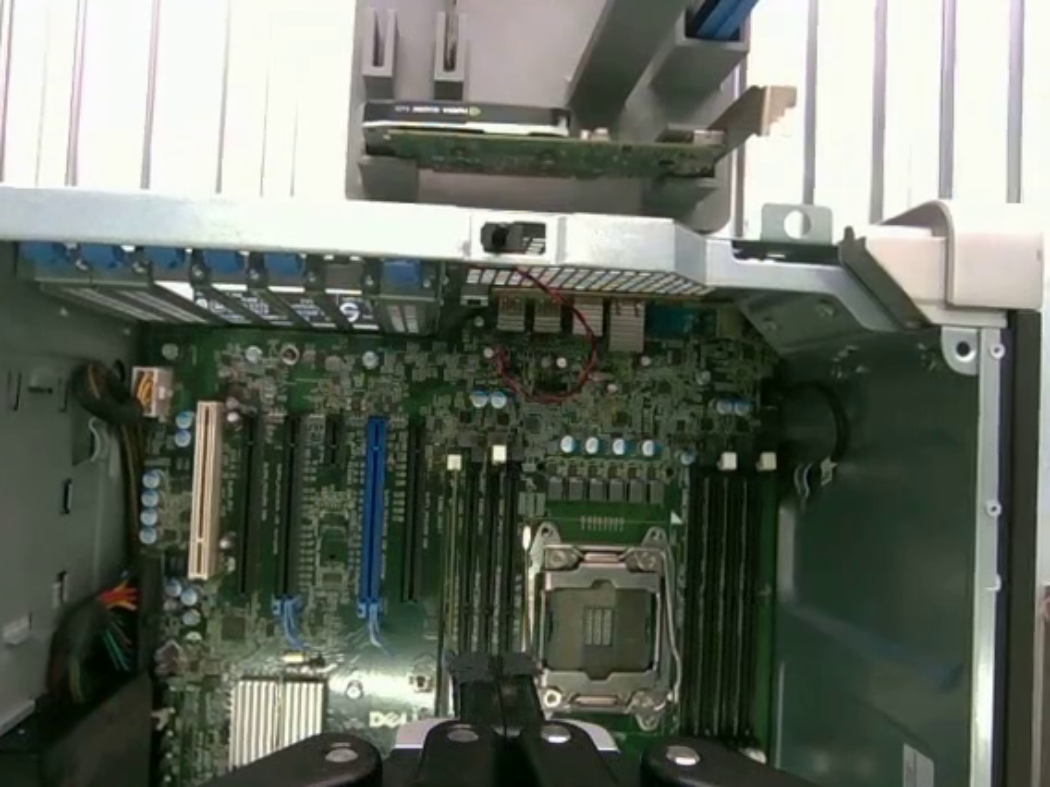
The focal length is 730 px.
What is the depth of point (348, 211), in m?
0.22
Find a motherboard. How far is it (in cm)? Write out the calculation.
Position in the image: (378, 507)
Edges: (144, 562), (773, 519)
Size in pixels = sqrt((773 - 144)**2 + (562 - 519)**2) = 630 px
Real size ~ 31.6 cm
Depth = focal length * real size / size in pixels = 730 * 31.6 / 630 = 36.6 cm
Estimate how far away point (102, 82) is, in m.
0.38
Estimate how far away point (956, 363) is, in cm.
23.0
